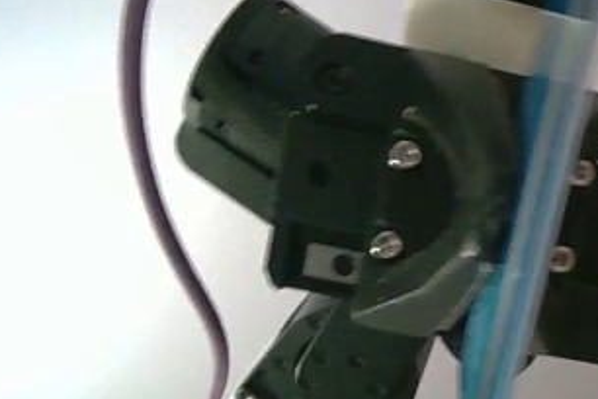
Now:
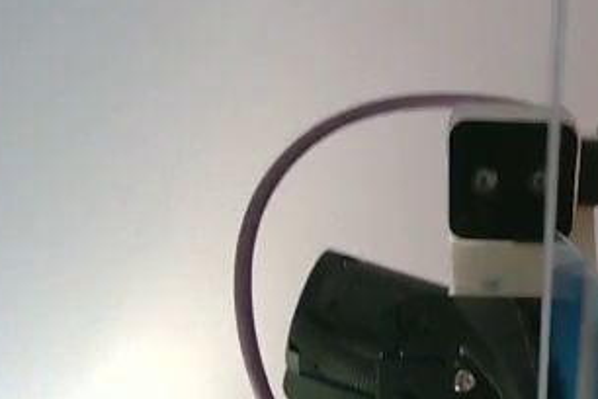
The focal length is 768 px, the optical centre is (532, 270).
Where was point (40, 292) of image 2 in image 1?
[7, 23]
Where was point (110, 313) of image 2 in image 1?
[81, 71]
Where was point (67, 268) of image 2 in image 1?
[47, 7]
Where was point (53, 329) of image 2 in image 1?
[11, 68]
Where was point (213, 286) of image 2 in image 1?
hidden
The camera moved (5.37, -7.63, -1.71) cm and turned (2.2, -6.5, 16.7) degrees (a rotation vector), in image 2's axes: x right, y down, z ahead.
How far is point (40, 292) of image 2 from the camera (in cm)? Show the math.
Match in image 1: (7, 23)
Lens distortion: too large to triangulate
Depth ≈ 68.5 cm
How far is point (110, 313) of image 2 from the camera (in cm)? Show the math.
Match in image 1: (81, 71)
Lens distortion: too large to triangulate
Depth ≈ 68.8 cm
